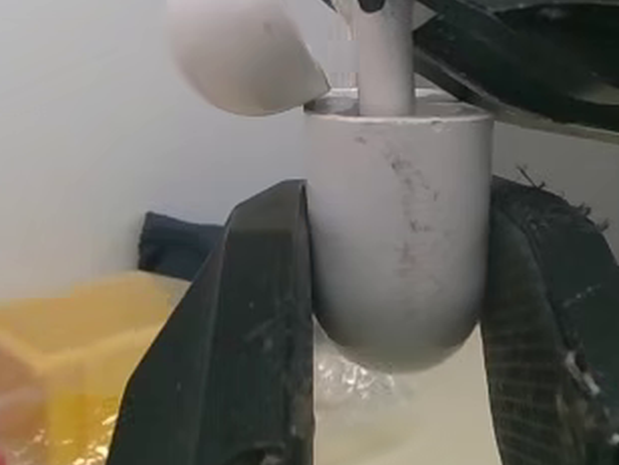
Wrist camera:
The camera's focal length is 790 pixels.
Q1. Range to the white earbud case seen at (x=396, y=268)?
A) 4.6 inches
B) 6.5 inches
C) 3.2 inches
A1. C

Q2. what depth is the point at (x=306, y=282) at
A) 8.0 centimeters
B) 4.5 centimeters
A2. A

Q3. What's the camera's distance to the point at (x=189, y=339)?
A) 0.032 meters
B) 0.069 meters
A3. B

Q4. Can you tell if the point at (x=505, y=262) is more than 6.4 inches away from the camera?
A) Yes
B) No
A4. B

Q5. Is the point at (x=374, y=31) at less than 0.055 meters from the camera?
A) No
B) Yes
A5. A

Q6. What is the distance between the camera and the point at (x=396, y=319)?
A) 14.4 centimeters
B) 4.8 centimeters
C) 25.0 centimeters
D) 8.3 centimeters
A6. D

